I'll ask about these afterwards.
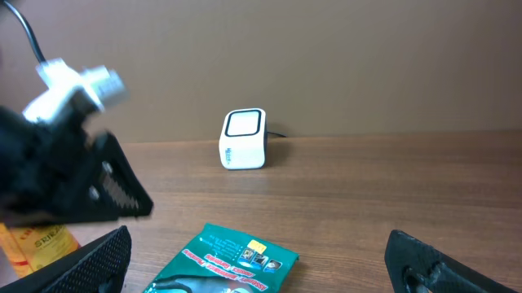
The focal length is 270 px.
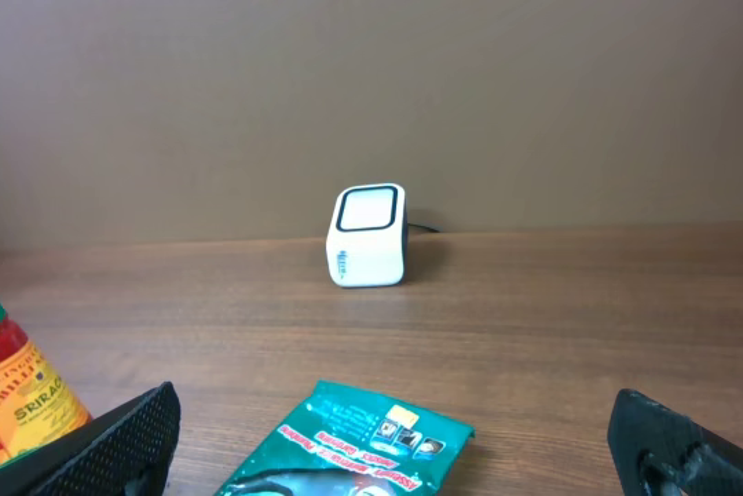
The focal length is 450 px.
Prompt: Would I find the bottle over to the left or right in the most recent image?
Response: Left.

